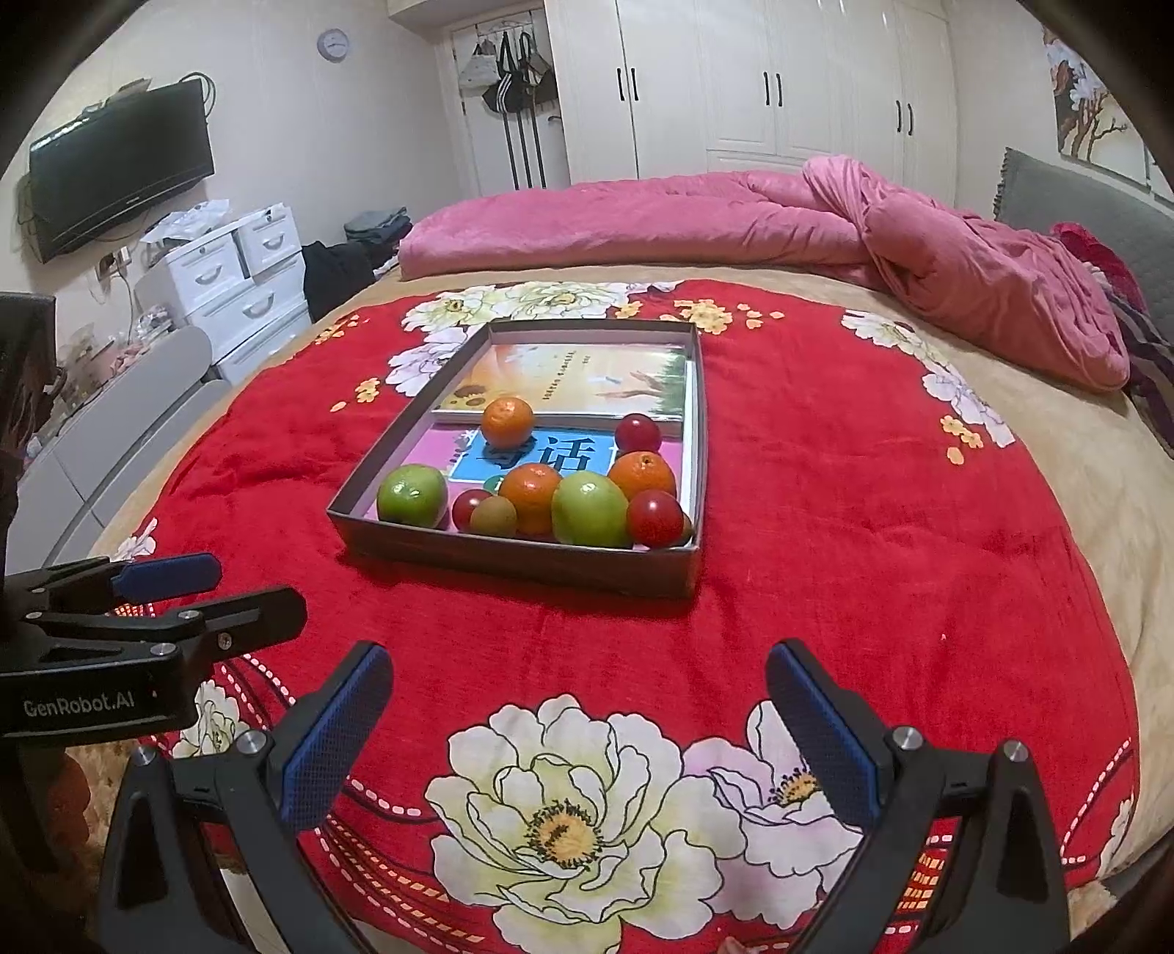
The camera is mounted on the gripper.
Q1. which is narrower irl: the small red tomato at column 658, row 518 or the green apple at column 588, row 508?
A1. the small red tomato

Q2. Tell me the move, in the camera's own directions (left/right, up/down, forward/back), that brings the small red tomato at column 658, row 518 to where the grey shallow box at column 666, row 574 is.
A2. right: 6 mm, down: 28 mm and forward: 8 mm

